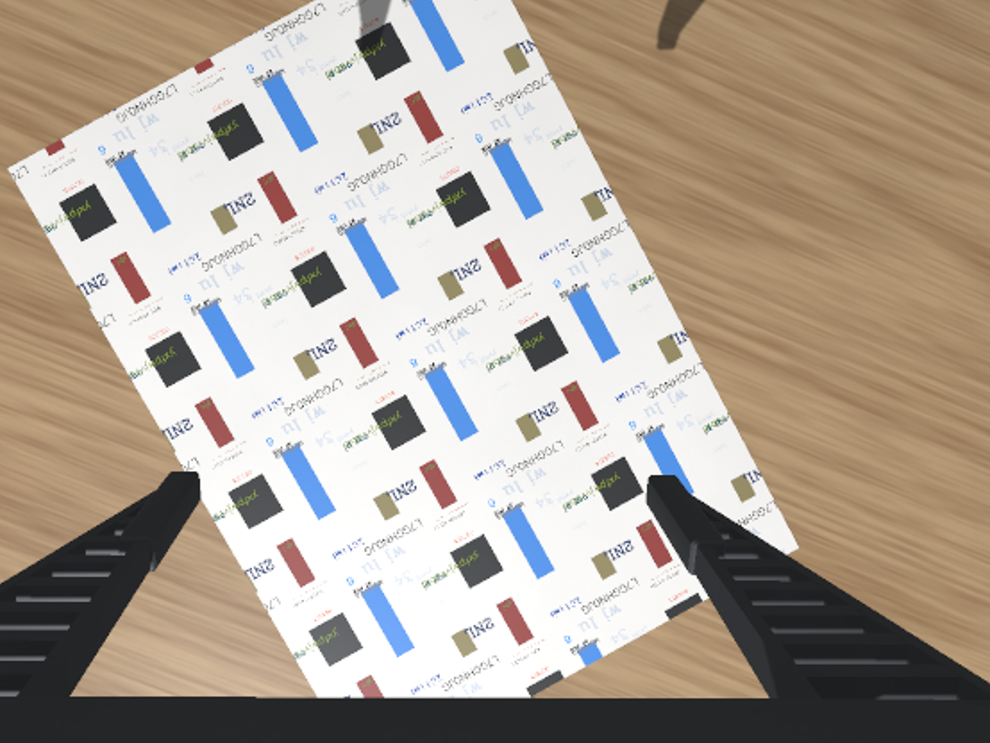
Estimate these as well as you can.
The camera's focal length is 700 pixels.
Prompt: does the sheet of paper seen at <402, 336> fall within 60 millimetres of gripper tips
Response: No.

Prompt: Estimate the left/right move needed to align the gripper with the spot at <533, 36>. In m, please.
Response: 0.044 metres right.

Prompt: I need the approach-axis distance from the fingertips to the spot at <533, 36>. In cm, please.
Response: ~15.5 centimetres.

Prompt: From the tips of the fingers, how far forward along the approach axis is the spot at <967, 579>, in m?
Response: ~0.115 metres.

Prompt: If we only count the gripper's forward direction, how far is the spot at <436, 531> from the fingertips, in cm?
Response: ~11.4 centimetres.

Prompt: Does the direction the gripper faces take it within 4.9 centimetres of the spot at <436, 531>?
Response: No.

